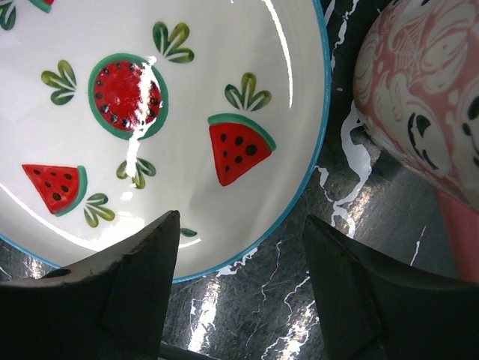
if the hand moves 10 cm straight ahead, does it still fall short of the plate located at [145, 108]
(Y/N) N.
aim check on the plate located at [145, 108], tolerance 3.4 cm
(Y/N) N.
